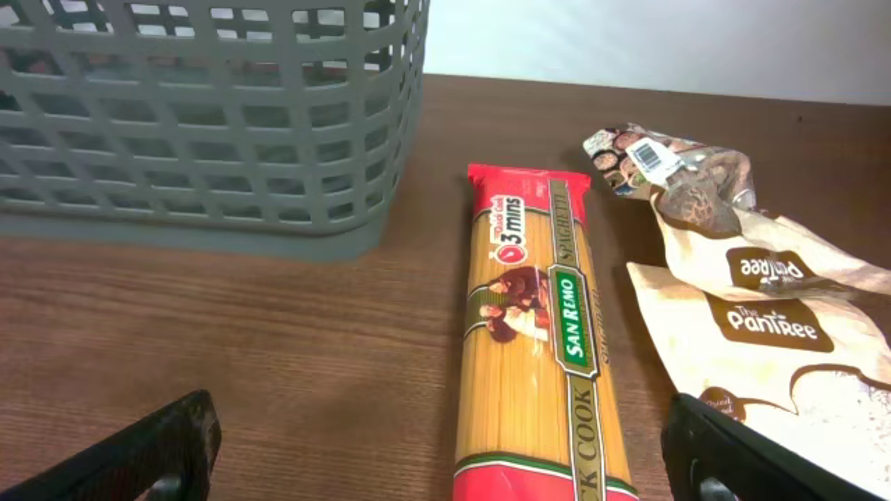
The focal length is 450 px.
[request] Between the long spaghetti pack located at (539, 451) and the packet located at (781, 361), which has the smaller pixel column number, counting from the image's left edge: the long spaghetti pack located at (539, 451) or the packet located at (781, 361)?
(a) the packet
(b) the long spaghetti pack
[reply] b
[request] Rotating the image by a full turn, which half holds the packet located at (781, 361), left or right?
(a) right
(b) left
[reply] a
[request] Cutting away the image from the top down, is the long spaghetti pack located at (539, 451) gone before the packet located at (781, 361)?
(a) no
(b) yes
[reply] a
